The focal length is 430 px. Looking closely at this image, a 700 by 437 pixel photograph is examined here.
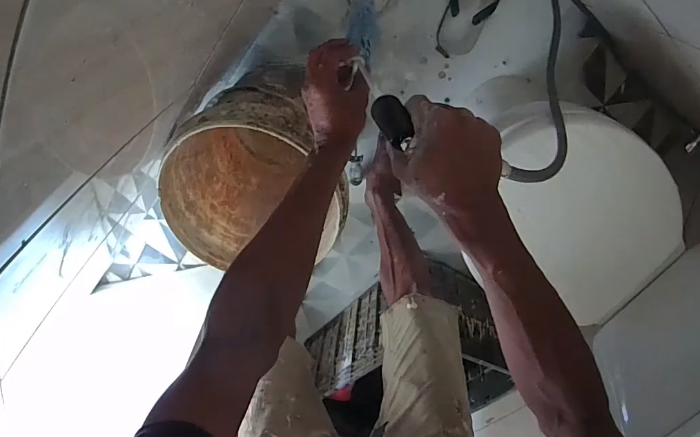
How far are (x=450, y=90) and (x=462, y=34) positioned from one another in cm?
12.9

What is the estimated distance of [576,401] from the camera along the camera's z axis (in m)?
0.313

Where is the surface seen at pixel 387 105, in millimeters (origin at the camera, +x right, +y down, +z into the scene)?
(36, -104, 383)

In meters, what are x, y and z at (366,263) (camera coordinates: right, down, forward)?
(0.047, 0.130, 1.210)

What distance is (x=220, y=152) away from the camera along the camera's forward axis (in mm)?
889

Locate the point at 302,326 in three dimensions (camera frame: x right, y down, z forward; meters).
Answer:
(-0.149, 0.363, 1.368)

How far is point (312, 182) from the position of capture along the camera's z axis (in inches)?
17.04

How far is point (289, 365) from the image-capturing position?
0.703m

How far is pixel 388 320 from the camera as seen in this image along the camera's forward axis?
2.173ft

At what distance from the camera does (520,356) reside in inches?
13.61

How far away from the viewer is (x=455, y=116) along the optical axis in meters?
0.339

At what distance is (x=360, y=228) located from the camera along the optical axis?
3.718 feet

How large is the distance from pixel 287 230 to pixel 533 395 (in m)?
0.283

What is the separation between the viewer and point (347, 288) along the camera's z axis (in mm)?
1248

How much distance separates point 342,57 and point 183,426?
410mm
